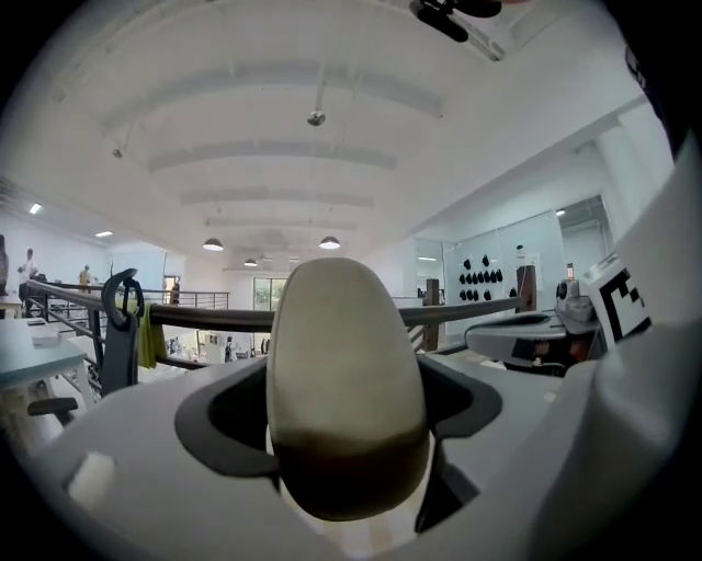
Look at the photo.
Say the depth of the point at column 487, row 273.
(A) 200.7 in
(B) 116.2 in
B
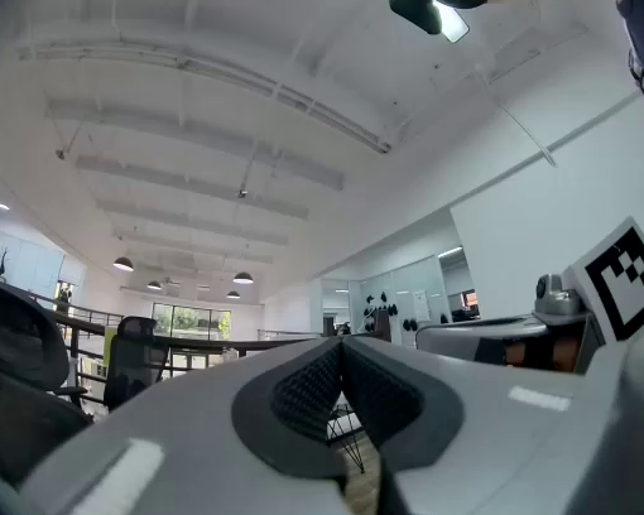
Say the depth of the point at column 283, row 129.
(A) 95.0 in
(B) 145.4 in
A
